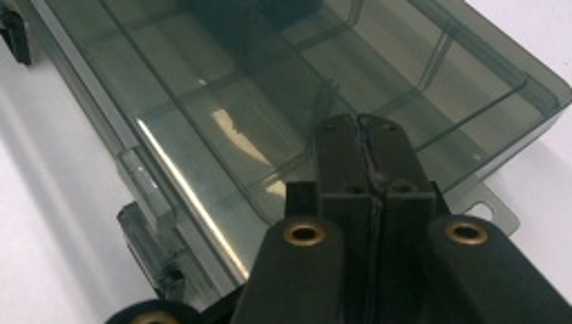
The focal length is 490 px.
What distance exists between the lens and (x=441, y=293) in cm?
6.5

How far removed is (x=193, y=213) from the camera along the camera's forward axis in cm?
9.8

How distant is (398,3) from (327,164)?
0.137m

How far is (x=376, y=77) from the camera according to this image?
0.703 feet

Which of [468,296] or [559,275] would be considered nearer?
[468,296]

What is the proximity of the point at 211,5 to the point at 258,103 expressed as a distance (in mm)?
47

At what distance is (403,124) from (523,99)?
0.051 metres

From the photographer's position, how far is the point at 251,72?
0.202m

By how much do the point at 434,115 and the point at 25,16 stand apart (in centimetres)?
16.2

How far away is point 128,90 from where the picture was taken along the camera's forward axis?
0.128m

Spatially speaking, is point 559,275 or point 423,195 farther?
point 559,275

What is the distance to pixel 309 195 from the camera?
0.289 feet

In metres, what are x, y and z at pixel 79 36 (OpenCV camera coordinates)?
(-0.057, -0.035, 0.135)

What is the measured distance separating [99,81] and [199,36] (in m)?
0.093

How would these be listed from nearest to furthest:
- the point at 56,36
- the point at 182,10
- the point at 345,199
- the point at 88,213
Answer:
the point at 345,199 → the point at 56,36 → the point at 88,213 → the point at 182,10

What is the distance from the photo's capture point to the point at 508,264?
0.063m

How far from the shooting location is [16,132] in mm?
182

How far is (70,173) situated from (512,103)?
0.154 metres

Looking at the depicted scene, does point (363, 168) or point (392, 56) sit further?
point (392, 56)

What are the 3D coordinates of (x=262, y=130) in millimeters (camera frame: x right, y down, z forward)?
(-9, -12, 190)

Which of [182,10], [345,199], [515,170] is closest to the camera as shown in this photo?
[345,199]

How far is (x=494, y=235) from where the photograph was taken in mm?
69

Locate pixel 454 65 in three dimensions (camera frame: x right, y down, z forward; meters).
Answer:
(0.068, -0.039, 0.190)
